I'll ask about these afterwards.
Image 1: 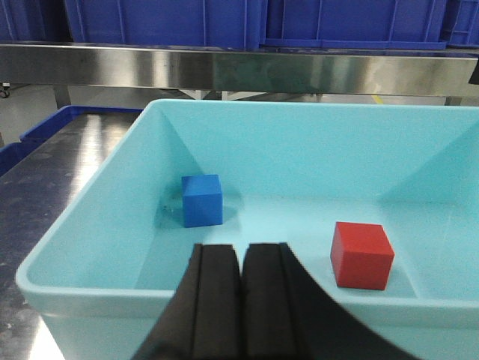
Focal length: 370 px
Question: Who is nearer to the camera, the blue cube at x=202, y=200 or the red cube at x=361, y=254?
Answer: red cube

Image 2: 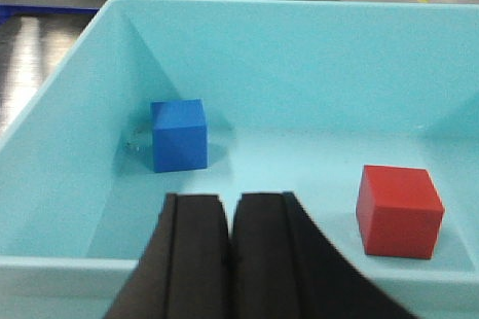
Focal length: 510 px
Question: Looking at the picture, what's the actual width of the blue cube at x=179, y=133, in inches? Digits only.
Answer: 1.4

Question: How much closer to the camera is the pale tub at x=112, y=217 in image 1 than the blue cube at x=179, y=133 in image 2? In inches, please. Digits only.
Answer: 3.4

